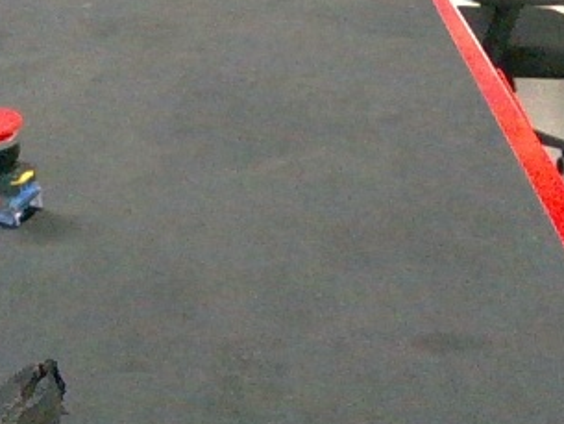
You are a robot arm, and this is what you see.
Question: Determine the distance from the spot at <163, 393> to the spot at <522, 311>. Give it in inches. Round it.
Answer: 9 inches.

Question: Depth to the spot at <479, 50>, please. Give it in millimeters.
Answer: 904 millimeters.

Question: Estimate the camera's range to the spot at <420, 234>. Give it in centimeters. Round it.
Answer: 54 centimeters.

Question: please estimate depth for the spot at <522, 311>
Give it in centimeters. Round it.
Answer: 46 centimeters.

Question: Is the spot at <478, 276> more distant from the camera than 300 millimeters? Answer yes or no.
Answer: Yes.

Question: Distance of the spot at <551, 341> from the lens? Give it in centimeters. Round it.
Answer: 44 centimeters.

